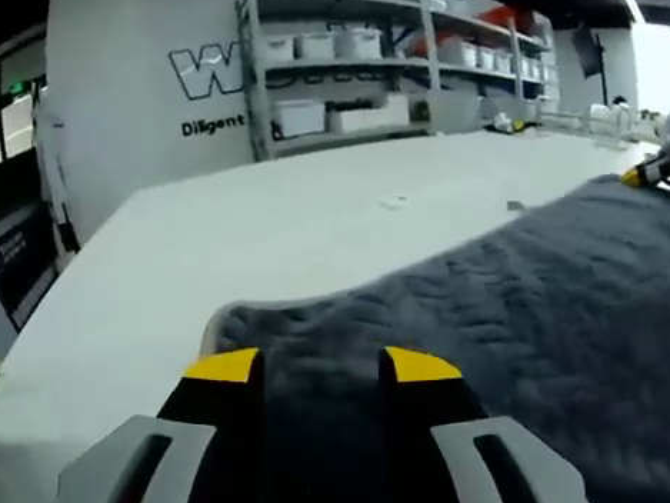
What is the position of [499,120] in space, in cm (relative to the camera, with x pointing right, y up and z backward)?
(74.1, 55.5, -111.2)

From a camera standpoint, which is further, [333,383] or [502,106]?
[502,106]

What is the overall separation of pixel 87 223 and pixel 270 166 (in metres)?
2.133

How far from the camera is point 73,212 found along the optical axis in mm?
1749

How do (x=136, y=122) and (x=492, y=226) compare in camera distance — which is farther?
(x=136, y=122)

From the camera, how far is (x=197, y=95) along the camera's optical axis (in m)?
2.029

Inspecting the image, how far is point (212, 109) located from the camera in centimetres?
212.5

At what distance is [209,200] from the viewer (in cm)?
52.1

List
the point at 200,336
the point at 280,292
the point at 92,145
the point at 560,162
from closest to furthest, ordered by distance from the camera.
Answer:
the point at 200,336 → the point at 280,292 → the point at 560,162 → the point at 92,145

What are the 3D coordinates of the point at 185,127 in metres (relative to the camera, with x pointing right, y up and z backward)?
(-1.209, 0.974, -2.080)

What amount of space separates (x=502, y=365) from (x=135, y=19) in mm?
2867

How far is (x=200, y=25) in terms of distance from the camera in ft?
5.885

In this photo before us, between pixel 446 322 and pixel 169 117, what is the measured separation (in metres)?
2.527

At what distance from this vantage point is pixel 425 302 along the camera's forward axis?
0.191 meters

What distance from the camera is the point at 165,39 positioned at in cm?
170.1

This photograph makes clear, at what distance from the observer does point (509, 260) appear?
22.2 centimetres

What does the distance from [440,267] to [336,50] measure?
7.764 ft

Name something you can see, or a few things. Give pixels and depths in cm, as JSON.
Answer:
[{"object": "wall lettering", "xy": [213, 77], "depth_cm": 203.1}, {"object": "grey towel", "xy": [542, 320], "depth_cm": 15.2}]
